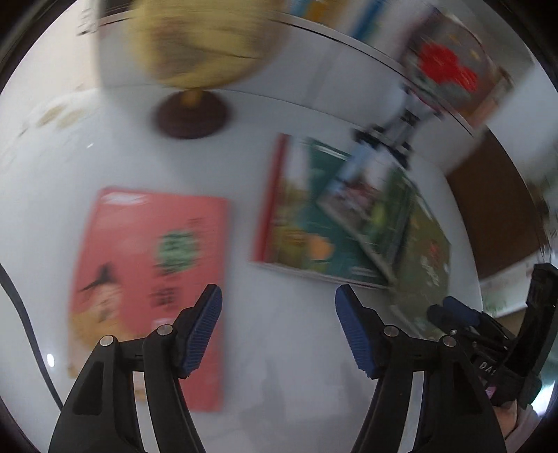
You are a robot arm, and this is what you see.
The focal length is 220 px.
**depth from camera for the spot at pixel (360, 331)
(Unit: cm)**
7.6 cm.

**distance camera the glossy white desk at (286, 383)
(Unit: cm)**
17.8 cm.

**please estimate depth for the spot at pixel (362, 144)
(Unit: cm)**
36.4 cm.

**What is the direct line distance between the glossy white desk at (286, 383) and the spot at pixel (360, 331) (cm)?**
15.4 cm.

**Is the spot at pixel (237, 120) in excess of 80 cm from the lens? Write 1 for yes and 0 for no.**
0

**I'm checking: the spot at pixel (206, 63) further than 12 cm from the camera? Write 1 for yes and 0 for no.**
1

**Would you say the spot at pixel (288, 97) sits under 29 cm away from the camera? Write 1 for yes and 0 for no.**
0

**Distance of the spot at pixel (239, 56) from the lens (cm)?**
16.5 cm.

